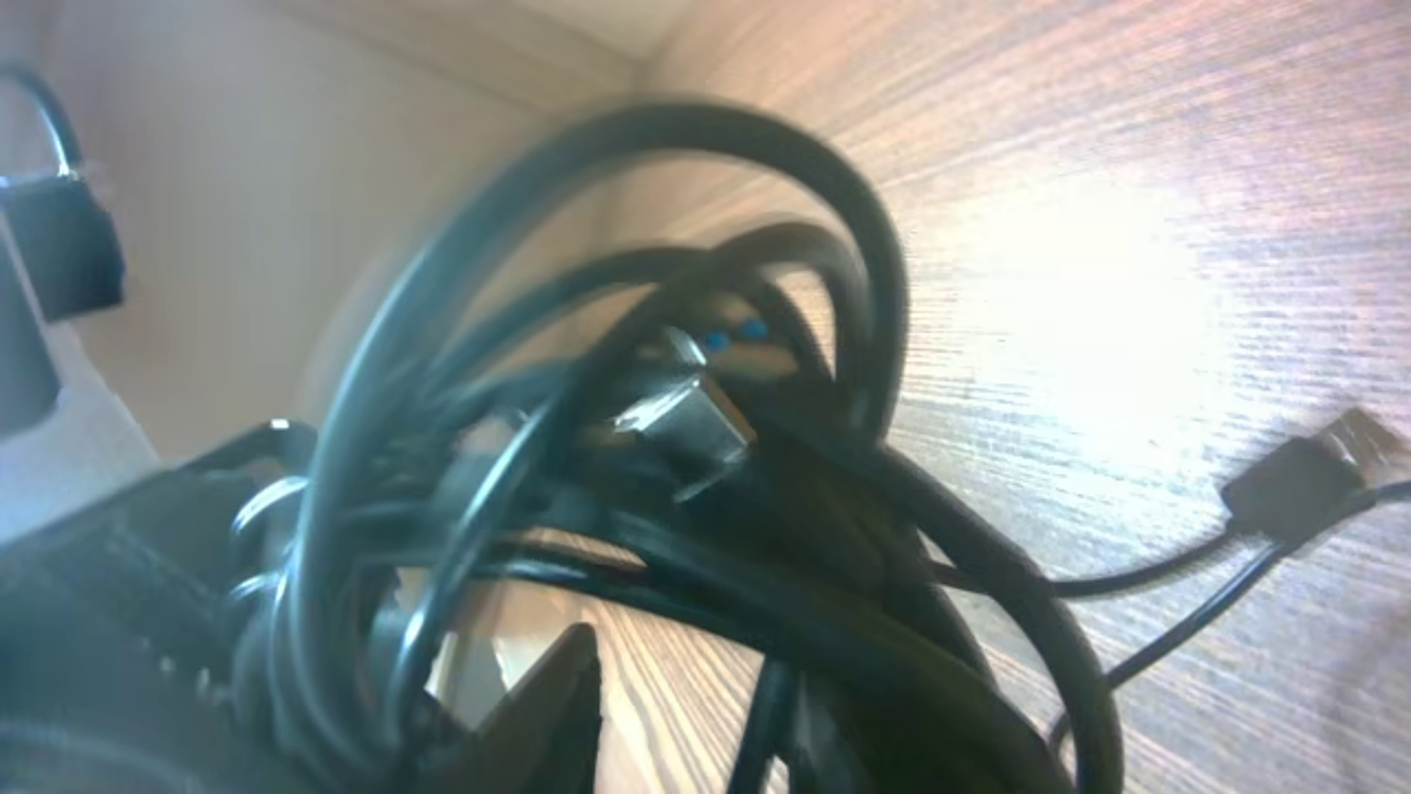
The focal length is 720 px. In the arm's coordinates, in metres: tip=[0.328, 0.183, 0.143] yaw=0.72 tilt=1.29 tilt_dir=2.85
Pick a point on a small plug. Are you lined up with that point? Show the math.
Small plug: at (1323, 468)
Going straight down, the gripper lands at: (697, 658)
Error right in the picture ~ 0.023 m
Error up in the picture ~ 0.053 m
Picture right, in the arm's axes = (cos(yaw), sin(yaw)) = (cos(0.72), sin(0.72)) = (0.752, 0.659)
Picture up, in the arm's axes = (-sin(yaw), cos(yaw)) = (-0.659, 0.752)
Move = error right * picture right + error up * picture up = 0.023 * (0.752, 0.659) + 0.053 * (-0.659, 0.752) = (-0.018, 0.055) m
Target = tip + move = (0.328, 0.183) + (-0.018, 0.055) = (0.310, 0.238) m
Distance to move = sqrt((-0.018)**2 + 0.055**2) = 0.058 m
Lined up (within 0.02 m)? 0.058 >= 0.02, so no
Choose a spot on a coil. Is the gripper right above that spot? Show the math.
Coil: at (662, 444)
Going straight down, the gripper lands at: (697, 658)
Error right in the picture ~ 0.021 m (as if seen from straight overhead; perspective puts the point's pixel left of the landing spot)
Error up in the picture ~ 0.019 m
Picture right, in the arm's axes = (cos(yaw), sin(yaw)) = (cos(0.72), sin(0.72)) = (0.752, 0.659)
Picture up, in the arm's axes = (-sin(yaw), cos(yaw)) = (-0.659, 0.752)
Move = error right * picture right + error up * picture up = 0.021 * (0.752, 0.659) + 0.019 * (-0.659, 0.752) = (0.003, 0.028) m
Target = tip + move = (0.328, 0.183) + (0.003, 0.028) = (0.331, 0.211) m
Distance to move = sqrt(0.003**2 + 0.028**2) = 0.028 m
Lined up (within 0.02 m)? 0.028 >= 0.02, so no
